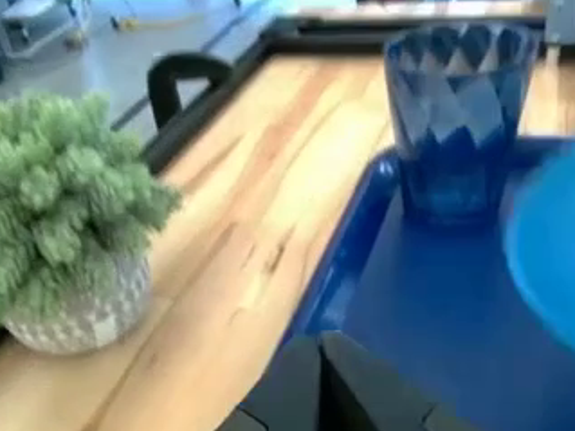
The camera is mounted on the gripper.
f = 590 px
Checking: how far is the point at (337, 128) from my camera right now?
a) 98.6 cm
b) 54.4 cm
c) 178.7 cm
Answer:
b
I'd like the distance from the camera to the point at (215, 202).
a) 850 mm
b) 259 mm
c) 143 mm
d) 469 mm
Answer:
d
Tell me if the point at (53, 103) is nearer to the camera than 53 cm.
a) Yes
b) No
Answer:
a
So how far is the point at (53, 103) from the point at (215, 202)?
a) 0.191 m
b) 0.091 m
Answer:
a
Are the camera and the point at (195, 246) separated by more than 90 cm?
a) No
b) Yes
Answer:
a
